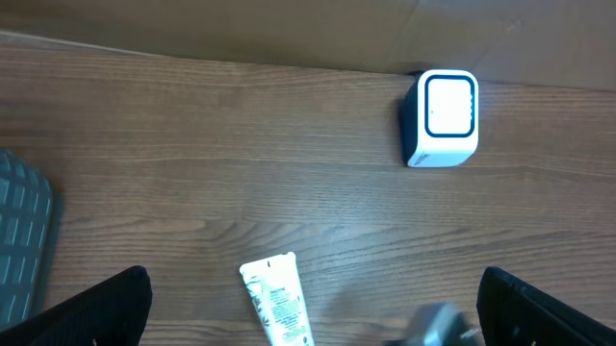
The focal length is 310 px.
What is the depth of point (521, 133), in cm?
51.6
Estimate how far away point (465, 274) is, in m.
0.435
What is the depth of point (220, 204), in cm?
42.8
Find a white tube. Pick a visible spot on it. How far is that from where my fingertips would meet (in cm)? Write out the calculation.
Where the fingertips would meet: at (307, 284), depth: about 9.5 cm
White tube: at (270, 275), depth: about 38.3 cm
Forward = object depth - fingertip depth = 38.3 - 9.5 = 28.8 cm
Right of the fingertips: about -4.7 cm
Down from the fingertips: about 9.0 cm
Total distance = sqrt(forward^2 + right^2 + down^2) = sqrt(28.8^2 + (-4.7)^2 + 9.0^2) = 30.5 cm
